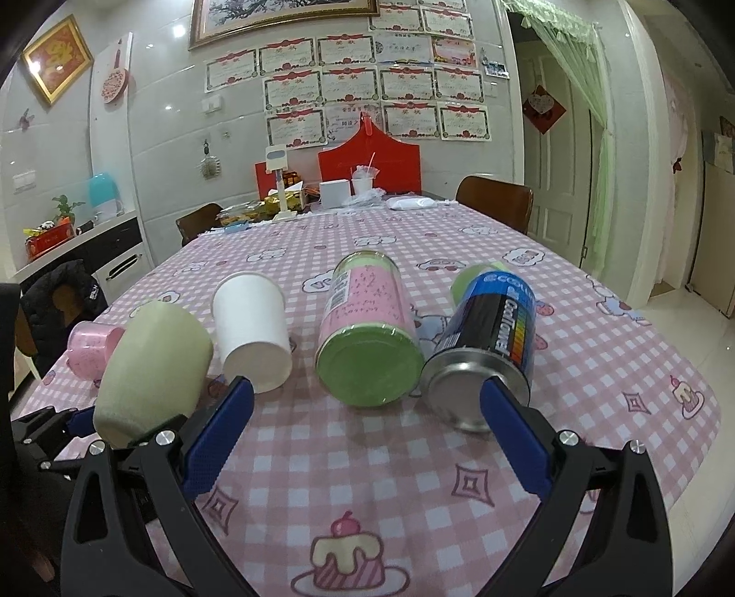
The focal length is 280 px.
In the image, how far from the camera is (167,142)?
1006mm

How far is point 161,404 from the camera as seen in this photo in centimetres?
12.9

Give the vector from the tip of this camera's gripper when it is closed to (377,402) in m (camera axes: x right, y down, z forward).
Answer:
(0.007, 0.030, 0.048)

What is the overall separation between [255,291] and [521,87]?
2.522 m

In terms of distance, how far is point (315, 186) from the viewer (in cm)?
122.9

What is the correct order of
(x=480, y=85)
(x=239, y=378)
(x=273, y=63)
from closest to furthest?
(x=239, y=378), (x=273, y=63), (x=480, y=85)

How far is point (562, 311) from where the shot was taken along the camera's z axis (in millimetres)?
258

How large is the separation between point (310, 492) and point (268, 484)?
2.6 cm

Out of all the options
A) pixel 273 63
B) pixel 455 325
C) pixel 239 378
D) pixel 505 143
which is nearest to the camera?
pixel 239 378

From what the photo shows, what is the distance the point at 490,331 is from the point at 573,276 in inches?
11.86

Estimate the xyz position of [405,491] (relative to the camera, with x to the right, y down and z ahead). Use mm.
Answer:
(21, 103, 126)

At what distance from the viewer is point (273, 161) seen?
72.8 centimetres

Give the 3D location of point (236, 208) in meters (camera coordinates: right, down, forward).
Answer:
(-0.437, -0.309, 0.855)

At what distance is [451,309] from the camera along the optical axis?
0.938ft

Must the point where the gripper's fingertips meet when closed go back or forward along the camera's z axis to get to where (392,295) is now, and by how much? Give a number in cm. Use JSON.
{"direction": "forward", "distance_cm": 6.4}

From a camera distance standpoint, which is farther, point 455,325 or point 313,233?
point 313,233

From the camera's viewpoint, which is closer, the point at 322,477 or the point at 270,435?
the point at 322,477

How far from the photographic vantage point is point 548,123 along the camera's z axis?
1514 mm

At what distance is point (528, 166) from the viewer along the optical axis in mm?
1856

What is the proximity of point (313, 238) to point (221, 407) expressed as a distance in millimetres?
521

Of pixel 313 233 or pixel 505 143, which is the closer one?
pixel 313 233

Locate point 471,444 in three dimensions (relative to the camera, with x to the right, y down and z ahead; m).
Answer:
(0.063, 0.087, 0.147)

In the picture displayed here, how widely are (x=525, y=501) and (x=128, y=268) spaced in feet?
5.385

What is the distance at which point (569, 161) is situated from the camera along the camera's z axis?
151.6 cm

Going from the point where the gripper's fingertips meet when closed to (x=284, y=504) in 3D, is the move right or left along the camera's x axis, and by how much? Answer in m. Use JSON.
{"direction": "left", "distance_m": 0.045}

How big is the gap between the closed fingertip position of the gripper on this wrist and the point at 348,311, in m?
0.052

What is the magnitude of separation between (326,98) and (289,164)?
363 millimetres
